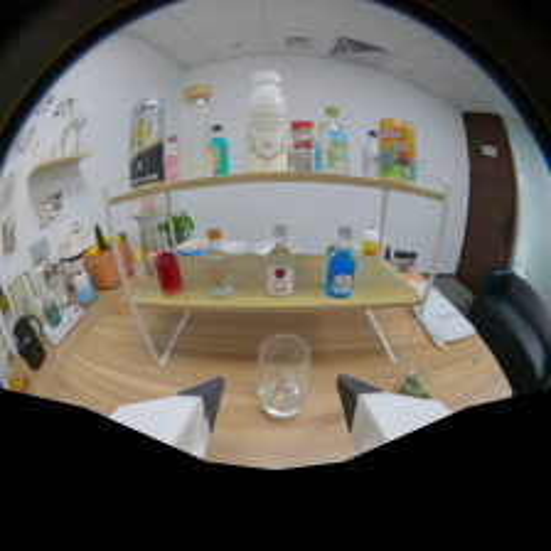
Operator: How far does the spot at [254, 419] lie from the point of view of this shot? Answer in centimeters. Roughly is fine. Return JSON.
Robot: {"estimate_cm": 28}
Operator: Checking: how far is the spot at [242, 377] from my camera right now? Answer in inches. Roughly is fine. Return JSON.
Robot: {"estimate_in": 14}
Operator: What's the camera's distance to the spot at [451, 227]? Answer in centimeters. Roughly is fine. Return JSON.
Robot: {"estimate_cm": 200}
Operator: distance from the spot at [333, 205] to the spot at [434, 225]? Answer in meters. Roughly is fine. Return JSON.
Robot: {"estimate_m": 1.34}
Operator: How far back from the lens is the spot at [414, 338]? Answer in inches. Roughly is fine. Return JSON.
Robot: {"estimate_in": 17}
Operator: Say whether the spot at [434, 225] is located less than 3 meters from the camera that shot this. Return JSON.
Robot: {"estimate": true}
